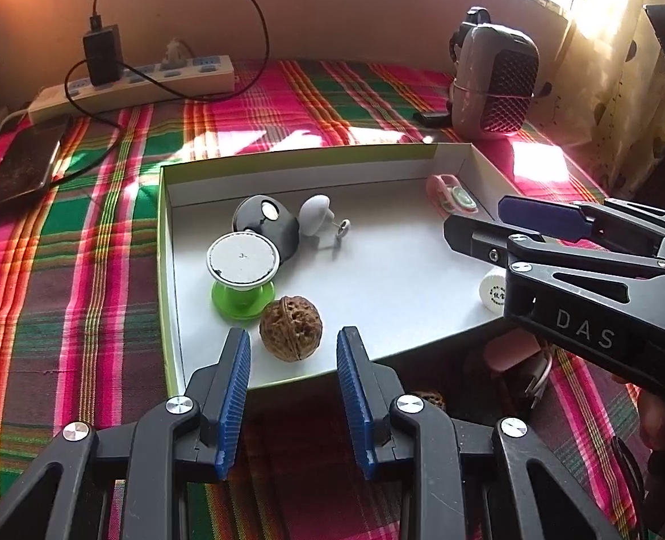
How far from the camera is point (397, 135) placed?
0.321 meters

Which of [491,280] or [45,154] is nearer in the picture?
[491,280]

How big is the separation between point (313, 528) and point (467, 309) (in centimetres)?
14.7

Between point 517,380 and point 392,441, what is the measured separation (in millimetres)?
138

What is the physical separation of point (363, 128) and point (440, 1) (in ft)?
1.110

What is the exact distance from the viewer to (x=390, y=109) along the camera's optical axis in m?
0.371

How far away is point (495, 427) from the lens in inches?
2.88

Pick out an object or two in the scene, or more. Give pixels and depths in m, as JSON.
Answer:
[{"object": "walnut", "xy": [291, 329], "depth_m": 0.149}]

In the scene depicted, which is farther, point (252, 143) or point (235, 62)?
point (235, 62)

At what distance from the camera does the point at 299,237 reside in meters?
0.205

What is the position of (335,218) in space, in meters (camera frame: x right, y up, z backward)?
(0.002, 0.034, -0.231)

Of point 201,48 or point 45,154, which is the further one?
point 201,48

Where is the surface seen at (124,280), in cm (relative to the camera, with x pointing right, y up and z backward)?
(-11.9, -0.7, -17.6)

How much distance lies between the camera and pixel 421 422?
75 millimetres

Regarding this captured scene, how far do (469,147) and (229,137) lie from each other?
0.207 meters

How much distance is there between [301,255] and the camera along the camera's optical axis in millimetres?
206

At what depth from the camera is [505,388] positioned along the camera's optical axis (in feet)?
0.563

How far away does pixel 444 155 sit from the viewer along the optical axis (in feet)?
0.864
